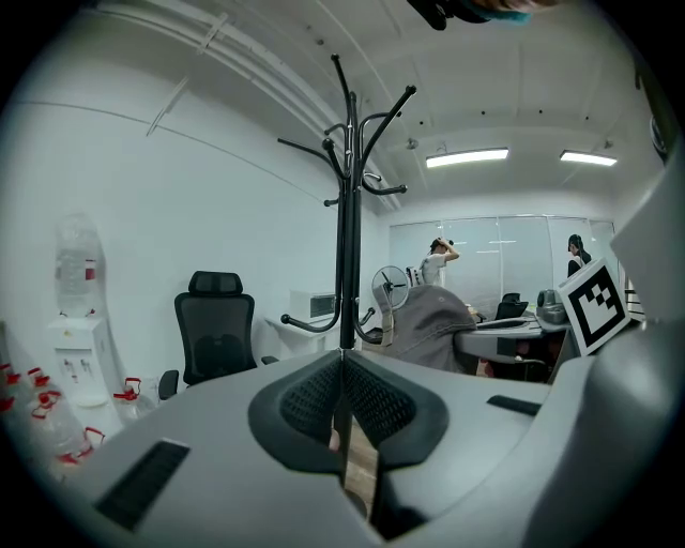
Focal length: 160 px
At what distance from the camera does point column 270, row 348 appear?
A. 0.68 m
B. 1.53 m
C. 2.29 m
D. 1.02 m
B
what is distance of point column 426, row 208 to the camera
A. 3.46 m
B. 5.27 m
A
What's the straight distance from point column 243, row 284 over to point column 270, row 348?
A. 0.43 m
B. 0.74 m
B
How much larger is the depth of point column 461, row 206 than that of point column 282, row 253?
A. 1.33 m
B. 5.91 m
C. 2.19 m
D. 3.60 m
A
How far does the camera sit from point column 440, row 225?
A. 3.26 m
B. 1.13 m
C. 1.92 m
A
